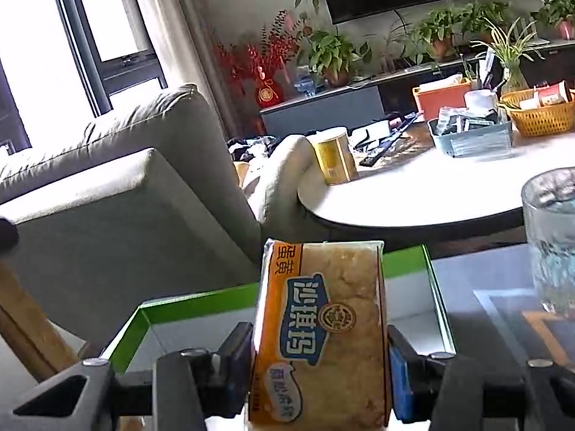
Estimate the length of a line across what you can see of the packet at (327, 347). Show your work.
Actual size: about 3.5 cm
Endpoints: (256, 347), (386, 348)
Size in pixels = sqrt((386 - 256)^2 + (348 - 347)^2) = 130 px
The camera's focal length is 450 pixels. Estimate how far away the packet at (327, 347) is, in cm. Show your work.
Distance from the camera = focal length * actual size / size in pixels = 450 * 3.5 / 130 = 12.1 cm
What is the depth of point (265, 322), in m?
0.124
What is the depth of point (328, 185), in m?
1.054
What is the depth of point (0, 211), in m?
0.670
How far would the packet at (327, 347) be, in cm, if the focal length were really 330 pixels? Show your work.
Distance from the camera = focal length * actual size / size in pixels = 330 * 3.5 / 130 = 8.9 cm
